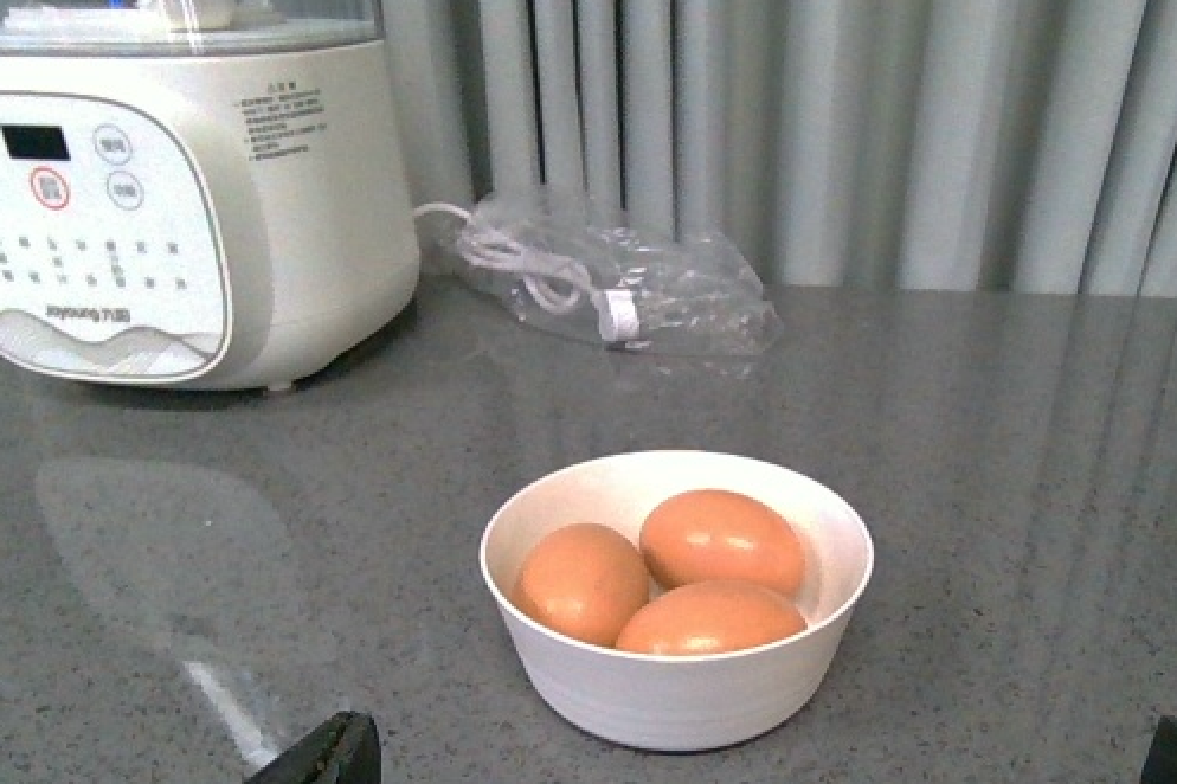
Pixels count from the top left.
At its longest, the egg at pixel (706, 617) measures roughly 4.8 cm.
Between the bowl at pixel (633, 699) and the egg at pixel (706, 617), the distance is 3.0 cm.
The camera is separated from the bowl by 24.9 cm.
